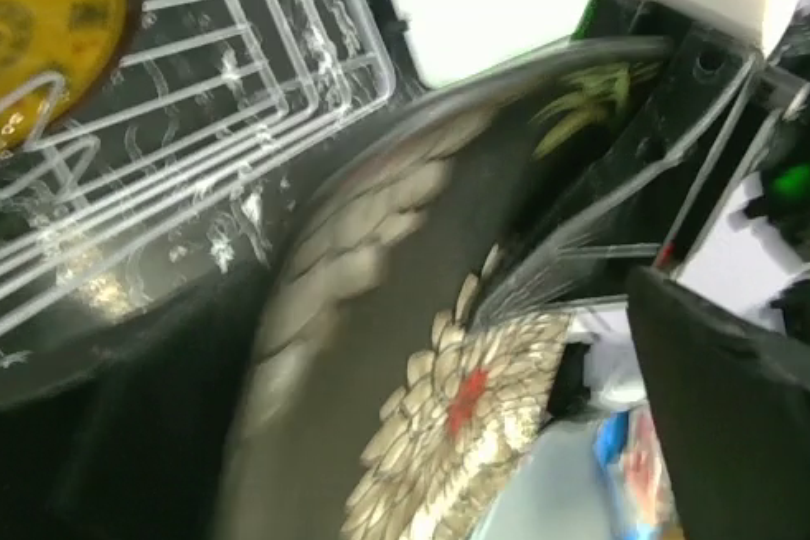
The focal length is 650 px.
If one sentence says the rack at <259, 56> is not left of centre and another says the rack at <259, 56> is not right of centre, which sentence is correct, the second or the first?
the second
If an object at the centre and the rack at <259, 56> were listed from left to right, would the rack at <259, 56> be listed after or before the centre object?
before
